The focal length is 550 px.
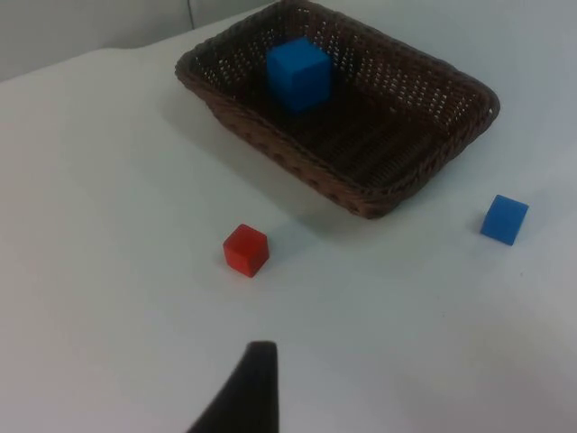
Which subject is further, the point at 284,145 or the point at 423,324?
the point at 284,145

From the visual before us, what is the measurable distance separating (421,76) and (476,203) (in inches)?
5.55

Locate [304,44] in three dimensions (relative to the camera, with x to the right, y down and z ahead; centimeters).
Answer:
(1.3, -19.2, 58.7)

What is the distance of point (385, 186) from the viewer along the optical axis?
530mm

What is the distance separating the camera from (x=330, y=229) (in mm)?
514

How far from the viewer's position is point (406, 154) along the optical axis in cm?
55.7

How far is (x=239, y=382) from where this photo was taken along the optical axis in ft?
0.411

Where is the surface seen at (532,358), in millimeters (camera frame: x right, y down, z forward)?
(184, 101, 426)

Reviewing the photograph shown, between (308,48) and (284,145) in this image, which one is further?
(308,48)

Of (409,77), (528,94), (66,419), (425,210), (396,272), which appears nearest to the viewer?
(66,419)

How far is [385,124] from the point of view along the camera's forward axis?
1.932ft

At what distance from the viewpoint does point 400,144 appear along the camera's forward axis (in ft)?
1.861

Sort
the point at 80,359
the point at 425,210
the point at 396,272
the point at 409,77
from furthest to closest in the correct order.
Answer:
the point at 409,77 > the point at 425,210 > the point at 396,272 > the point at 80,359

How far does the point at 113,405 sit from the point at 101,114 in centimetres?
35.1

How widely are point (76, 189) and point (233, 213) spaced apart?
16.2cm

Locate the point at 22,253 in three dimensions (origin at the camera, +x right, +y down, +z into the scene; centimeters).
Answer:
(-24.1, 2.5, 50.0)

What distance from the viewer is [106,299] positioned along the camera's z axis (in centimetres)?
46.8

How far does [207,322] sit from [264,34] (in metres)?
0.349

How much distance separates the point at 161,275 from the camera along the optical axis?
0.483 metres

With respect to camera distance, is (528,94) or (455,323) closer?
(455,323)

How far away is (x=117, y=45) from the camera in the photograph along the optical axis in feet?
2.365

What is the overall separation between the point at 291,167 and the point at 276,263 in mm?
105

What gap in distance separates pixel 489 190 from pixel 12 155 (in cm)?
49.0
